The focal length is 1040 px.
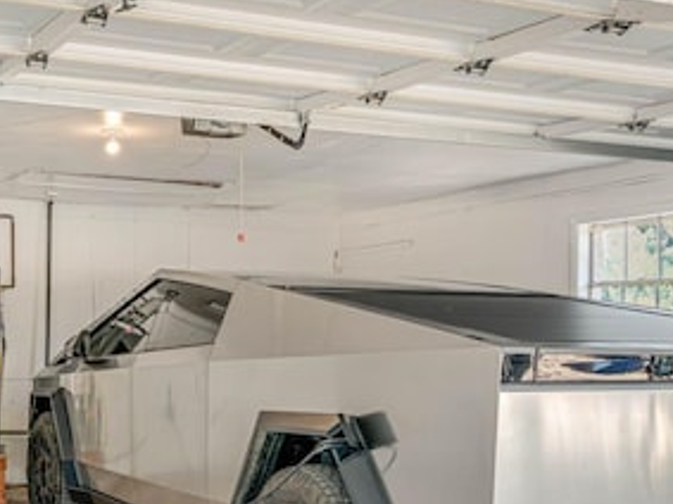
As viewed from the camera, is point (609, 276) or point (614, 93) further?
point (609, 276)

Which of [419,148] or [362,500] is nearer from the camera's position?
[362,500]

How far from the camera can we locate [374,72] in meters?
4.39

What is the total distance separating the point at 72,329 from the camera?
837 centimetres

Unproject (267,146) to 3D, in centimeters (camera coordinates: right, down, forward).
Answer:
(-41, -62, 619)

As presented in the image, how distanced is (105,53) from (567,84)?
202cm

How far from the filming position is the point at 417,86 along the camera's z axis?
183 inches

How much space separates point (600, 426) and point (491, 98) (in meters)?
2.28

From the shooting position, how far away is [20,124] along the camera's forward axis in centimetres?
535

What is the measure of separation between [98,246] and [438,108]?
426cm

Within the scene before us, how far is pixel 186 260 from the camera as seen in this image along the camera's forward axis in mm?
8914

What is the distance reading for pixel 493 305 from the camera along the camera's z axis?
13.3 feet

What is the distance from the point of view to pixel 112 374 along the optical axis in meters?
5.29

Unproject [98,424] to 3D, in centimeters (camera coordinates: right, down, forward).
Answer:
(-128, 93, 546)

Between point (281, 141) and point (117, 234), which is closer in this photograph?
point (281, 141)

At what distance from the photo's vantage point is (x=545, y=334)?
3.23 m

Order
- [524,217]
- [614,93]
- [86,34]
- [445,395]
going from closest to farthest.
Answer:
[445,395], [86,34], [614,93], [524,217]

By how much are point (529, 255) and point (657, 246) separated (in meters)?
0.98

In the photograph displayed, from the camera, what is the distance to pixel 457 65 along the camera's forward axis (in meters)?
4.07

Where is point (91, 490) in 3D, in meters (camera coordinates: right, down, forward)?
(-1.38, 1.35, 5.65)

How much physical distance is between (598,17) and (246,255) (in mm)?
6143

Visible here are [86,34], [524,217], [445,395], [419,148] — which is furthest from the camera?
[524,217]

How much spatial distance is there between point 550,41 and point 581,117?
5.00ft
